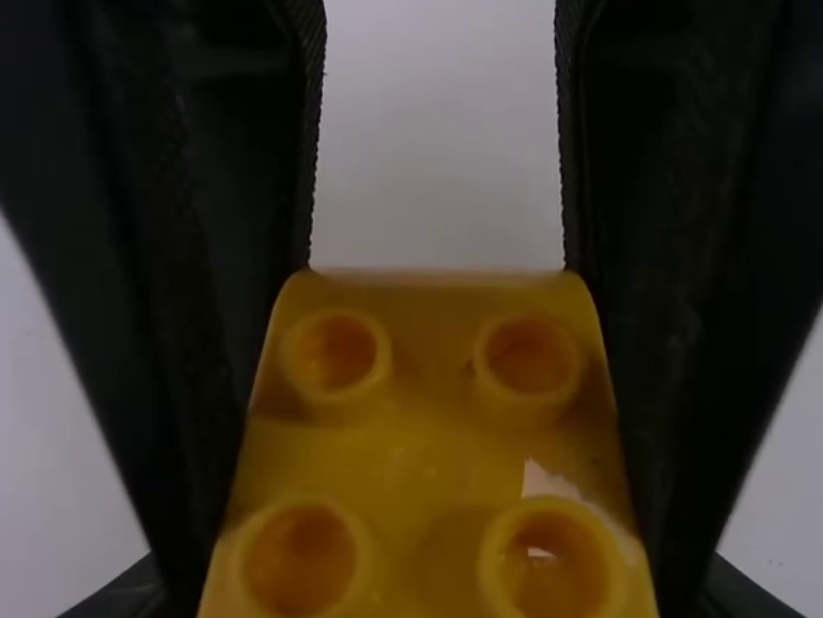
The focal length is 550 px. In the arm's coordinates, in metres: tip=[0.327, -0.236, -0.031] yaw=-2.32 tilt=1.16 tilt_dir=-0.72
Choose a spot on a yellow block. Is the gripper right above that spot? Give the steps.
Yellow block: at (363, 473)
Spot straight below the gripper: (427, 516)
Gap right in the picture ≈ -0.005 m
Gap up in the picture ≈ -0.010 m (measured parallel to the ground, though from here the point appears above the landing spot)
Picture right, in the arm's axes = (cos(yaw), sin(yaw)) = (cos(-2.32), sin(-2.32)) = (-0.681, -0.732)
Picture up, in the arm's axes = (-sin(yaw), cos(yaw)) = (0.732, -0.681)
Move = gap right × picture right + gap up × picture up = -0.005 × (-0.681, -0.732) + (-0.010) × (0.732, -0.681) = (-0.004, 0.010) m
Target = tip + move = (0.327, -0.236) + (-0.004, 0.010) = (0.323, -0.226) m
Length of the move = √((-0.004)² + 0.010²) = 0.011 m
Lined up (within 0.02 m)? 0.011 < 0.02, so yes
